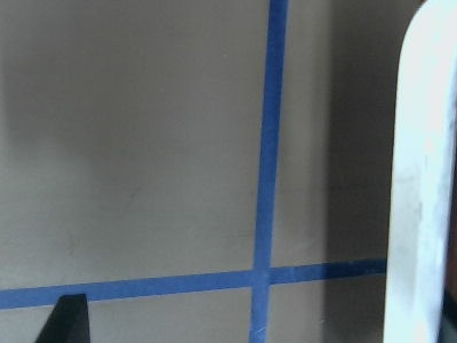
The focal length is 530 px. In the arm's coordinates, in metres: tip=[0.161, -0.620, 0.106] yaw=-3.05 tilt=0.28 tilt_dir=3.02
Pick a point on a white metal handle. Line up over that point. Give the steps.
White metal handle: pixel (442, 30)
Spot straight below the gripper: (171, 191)
Gap right in the picture ≈ 0.057 m
Gap up in the picture ≈ 0.080 m
Picture right, in the arm's axes = (cos(yaw), sin(yaw)) = (cos(-3.05), sin(-3.05)) = (-0.996, -0.091)
Picture up, in the arm's axes = (-sin(yaw), cos(yaw)) = (0.091, -0.996)
Move = gap right * picture right + gap up * picture up = 0.057 * (-0.996, -0.091) + 0.080 * (0.091, -0.996) = (-0.049, -0.085) m
New position = tip + move = (0.161, -0.620) + (-0.049, -0.085) = (0.112, -0.705) m
Distance to move = sqrt((-0.049)^2 + (-0.085)^2) = 0.098 m
Lined up before the move (within 0.02 m)? 0.098 >= 0.02, so no
